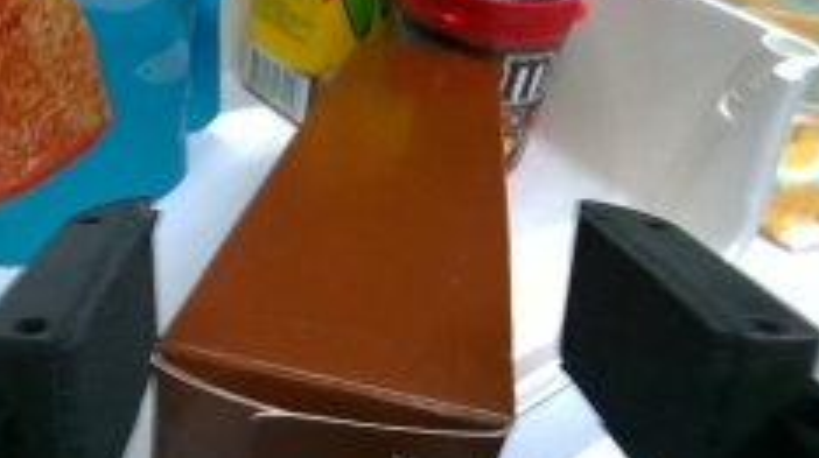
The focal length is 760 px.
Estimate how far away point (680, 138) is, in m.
0.270
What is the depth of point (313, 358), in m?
0.085
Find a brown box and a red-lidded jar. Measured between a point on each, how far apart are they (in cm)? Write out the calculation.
Brown box: at (362, 361), depth ≈ 8.6 cm
Red-lidded jar: at (502, 1), depth ≈ 24.7 cm
Difference across the image ≈ 11.0 cm
Depth difference = 24.7 − 8.6 = 16.1 cm
Distance = √(difference across the image² + depth difference²) = √(11.0² + 16.1²) = 19.5 cm
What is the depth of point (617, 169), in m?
0.296
